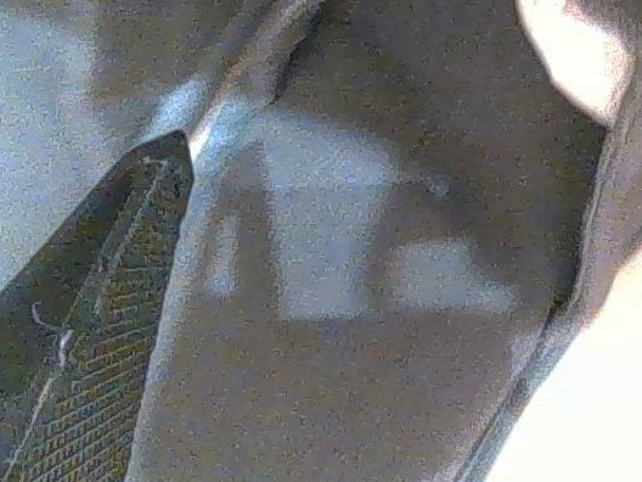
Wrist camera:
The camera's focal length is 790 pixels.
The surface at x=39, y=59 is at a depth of 166mm.
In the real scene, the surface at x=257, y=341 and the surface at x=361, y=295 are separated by 23mm, point to point.
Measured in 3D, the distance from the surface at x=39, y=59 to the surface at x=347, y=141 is 64mm.
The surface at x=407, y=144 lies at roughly 160mm from the camera.
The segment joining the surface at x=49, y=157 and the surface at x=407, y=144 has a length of 76mm.
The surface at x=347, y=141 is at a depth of 161mm.
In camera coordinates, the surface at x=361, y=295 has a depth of 163mm.
